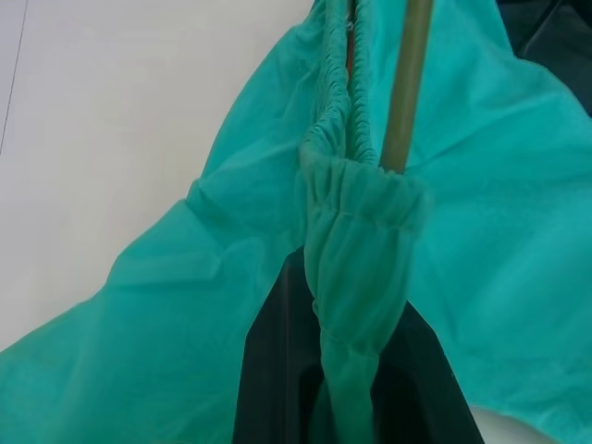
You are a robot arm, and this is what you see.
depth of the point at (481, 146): 16 cm
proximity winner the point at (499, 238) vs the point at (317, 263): the point at (317, 263)
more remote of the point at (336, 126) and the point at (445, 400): the point at (336, 126)
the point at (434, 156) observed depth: 16 cm
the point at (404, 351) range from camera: 6 cm
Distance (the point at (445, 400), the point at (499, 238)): 12 cm
